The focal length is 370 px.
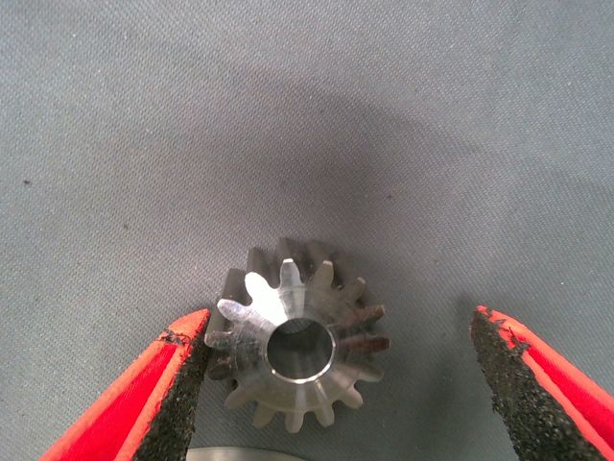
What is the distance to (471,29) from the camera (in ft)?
0.313

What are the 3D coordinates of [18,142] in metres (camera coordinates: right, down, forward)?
(-0.070, -0.020, 0.087)

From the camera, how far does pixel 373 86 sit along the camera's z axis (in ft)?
0.310

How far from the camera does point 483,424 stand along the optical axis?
4.63 inches

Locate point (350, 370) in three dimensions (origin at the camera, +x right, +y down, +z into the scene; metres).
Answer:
(0.008, 0.032, 0.081)

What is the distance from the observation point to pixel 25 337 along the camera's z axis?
0.094 metres

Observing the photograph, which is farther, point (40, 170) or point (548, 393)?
point (40, 170)

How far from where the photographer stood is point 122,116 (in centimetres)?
8.9

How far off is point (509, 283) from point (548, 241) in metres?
0.017

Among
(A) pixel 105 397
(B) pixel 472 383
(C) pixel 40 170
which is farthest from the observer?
(B) pixel 472 383

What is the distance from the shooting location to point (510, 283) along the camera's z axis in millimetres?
109

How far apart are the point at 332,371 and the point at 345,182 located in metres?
0.047

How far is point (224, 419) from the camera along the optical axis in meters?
0.106

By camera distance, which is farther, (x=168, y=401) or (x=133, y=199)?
(x=133, y=199)

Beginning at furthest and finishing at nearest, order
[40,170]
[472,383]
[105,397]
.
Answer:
[472,383] > [40,170] > [105,397]

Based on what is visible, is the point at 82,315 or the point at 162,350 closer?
the point at 162,350

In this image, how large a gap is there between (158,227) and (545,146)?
10.8 centimetres

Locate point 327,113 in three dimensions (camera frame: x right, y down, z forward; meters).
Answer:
(0.004, -0.028, 0.094)

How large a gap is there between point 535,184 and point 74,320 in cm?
13.1

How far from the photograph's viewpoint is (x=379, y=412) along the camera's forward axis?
0.112 metres

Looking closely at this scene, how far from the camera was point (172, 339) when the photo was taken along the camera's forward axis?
0.240ft

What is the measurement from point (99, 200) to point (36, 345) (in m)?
0.042

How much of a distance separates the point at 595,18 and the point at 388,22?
5.7cm
